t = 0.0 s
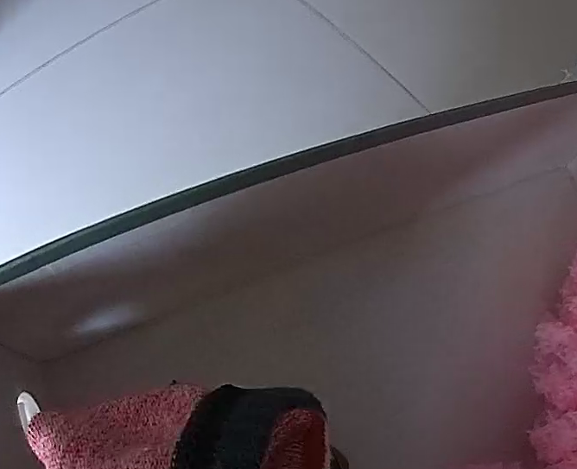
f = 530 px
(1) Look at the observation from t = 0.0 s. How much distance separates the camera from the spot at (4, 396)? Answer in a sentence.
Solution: The camera is 12.6 cm from the spot at (4, 396).
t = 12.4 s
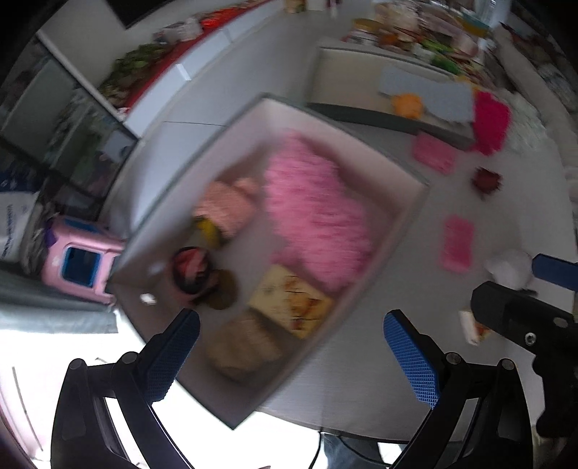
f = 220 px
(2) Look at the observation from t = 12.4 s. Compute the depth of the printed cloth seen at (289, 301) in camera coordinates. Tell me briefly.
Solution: Roughly 22.3 cm from the viewpoint.
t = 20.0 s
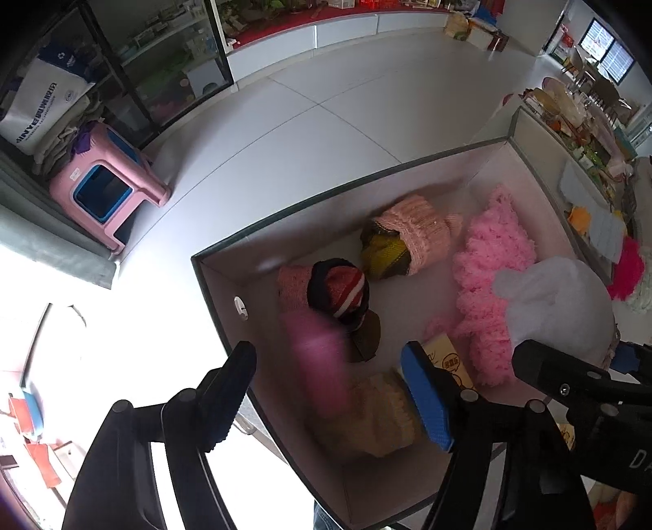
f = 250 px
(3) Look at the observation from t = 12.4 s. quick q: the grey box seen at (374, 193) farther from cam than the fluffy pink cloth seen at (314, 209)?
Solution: Yes.
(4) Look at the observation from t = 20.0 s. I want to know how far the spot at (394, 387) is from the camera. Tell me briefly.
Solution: Around 17.4 cm.
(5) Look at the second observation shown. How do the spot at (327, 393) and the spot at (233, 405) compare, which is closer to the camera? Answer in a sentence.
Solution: It looks like the spot at (233, 405) is nearer.
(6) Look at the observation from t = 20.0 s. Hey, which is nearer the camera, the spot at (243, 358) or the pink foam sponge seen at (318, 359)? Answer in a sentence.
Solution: The spot at (243, 358) is closest.
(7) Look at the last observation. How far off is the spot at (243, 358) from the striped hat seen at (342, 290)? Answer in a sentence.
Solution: They're about 9.4 cm apart.
